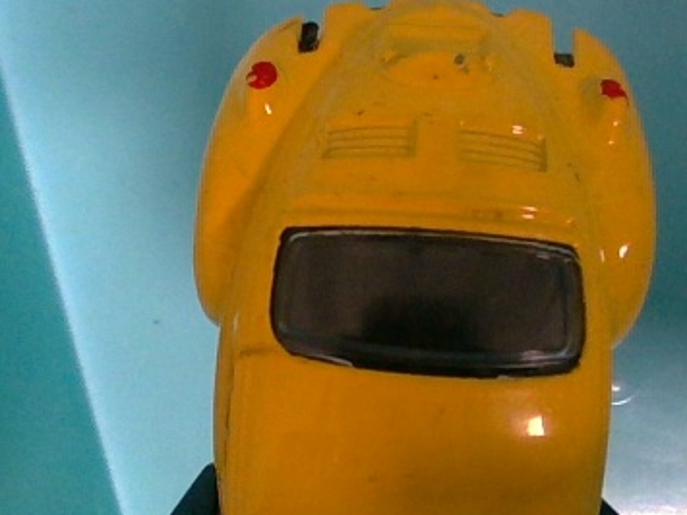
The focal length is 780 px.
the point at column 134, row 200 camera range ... 0.16 metres.
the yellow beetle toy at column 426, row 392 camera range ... 0.07 metres.
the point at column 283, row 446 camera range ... 0.07 metres.
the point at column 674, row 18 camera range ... 0.13 metres.
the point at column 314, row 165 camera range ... 0.07 metres.
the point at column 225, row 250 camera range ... 0.08 metres.
